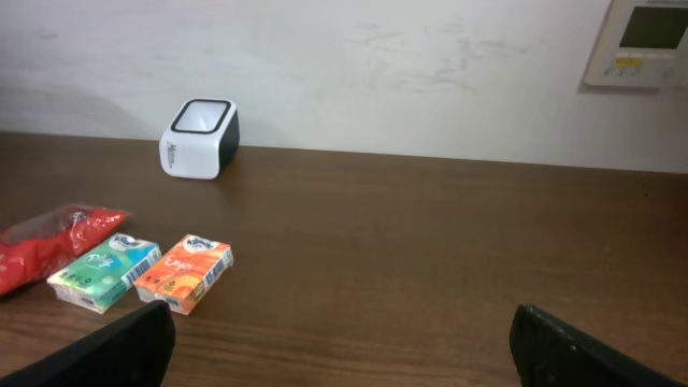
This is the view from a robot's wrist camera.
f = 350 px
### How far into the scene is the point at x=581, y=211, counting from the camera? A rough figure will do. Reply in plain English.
The distance between the lens and the point at x=581, y=211 is 48 cm.

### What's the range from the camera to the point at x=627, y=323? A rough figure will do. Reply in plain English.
The z-distance from the camera to the point at x=627, y=323 is 31 cm.

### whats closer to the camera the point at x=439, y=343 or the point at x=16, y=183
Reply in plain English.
Of the point at x=439, y=343 and the point at x=16, y=183, the shallower in depth is the point at x=439, y=343.

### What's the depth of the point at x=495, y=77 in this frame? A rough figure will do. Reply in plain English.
By my estimate, the point at x=495, y=77 is 56 cm from the camera.

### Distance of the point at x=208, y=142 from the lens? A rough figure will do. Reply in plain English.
The range from the camera to the point at x=208, y=142 is 49 cm.

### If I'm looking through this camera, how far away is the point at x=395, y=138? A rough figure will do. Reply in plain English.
The camera is separated from the point at x=395, y=138 by 62 cm.

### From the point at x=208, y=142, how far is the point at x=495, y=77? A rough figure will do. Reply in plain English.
distance from the point at x=208, y=142 to the point at x=495, y=77 is roughly 46 cm

